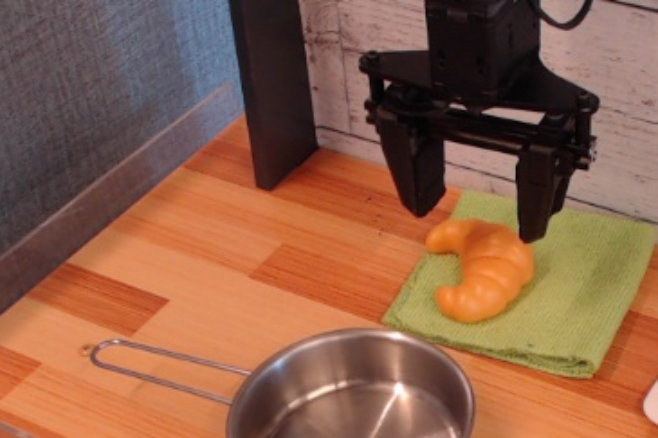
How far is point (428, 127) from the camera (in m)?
0.463
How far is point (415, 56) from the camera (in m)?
0.458
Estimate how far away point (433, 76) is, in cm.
43.6
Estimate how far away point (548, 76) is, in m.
0.439
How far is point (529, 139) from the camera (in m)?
0.440
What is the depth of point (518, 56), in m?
0.438
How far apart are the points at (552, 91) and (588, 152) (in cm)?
2.8
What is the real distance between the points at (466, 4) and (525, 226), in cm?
9.9
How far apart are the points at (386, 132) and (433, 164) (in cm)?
3.2
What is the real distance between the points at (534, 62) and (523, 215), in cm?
6.2
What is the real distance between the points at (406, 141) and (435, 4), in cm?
6.5
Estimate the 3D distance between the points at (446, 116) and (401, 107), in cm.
1.9
